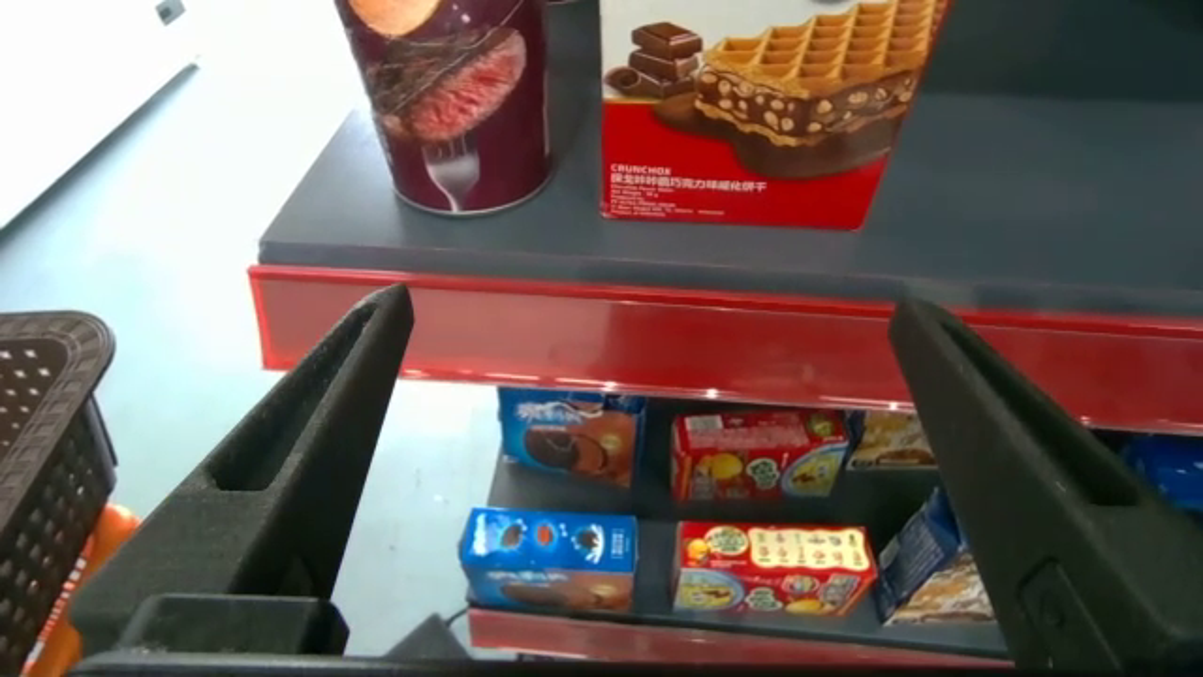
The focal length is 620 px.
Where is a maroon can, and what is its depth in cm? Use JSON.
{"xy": [448, 53], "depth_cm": 19.5}
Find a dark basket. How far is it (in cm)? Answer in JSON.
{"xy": [57, 345], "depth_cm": 27.6}
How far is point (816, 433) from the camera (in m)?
0.54
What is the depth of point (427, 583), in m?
0.99
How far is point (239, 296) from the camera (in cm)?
140.6
